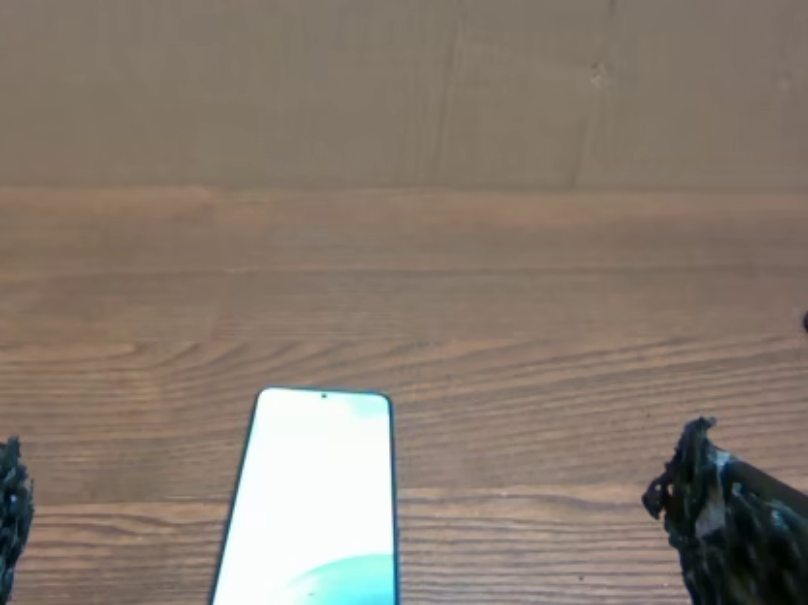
### How far must the jaws travel forward to reach the level of the phone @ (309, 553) in cm? Format: JSON
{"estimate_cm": 11.2}

### Relative to my fingertips, how far to the side is the phone in cm? Format: JSON Positive means right.
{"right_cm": -0.8}

### Tell me whether the phone is above or below the gripper axis in the wrist view, and how far. Use cm. Format: JSON Positive means down.
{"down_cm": 15.7}

